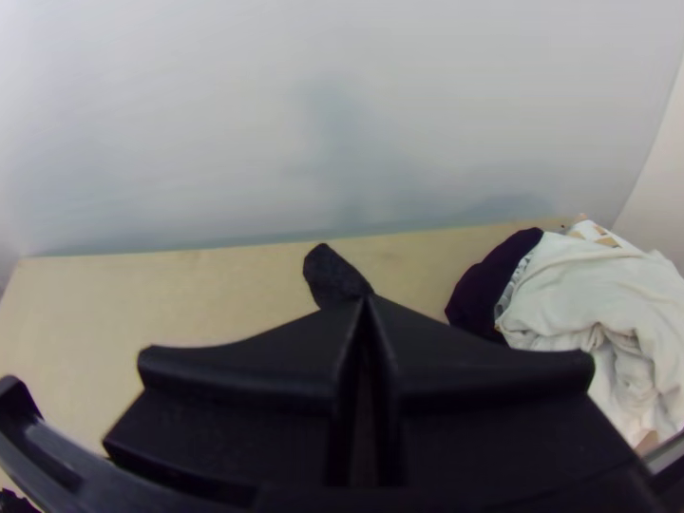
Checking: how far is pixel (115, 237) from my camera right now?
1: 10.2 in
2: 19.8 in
2
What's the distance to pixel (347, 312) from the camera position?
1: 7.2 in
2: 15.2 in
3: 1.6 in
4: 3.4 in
4
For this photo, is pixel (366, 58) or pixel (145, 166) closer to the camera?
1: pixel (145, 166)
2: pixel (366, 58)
2
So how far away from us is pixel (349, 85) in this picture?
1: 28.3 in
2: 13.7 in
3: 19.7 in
2
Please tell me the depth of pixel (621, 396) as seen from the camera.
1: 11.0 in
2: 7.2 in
2
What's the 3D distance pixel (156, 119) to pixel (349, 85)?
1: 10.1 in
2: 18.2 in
1
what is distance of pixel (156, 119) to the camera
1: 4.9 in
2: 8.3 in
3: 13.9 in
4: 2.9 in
3
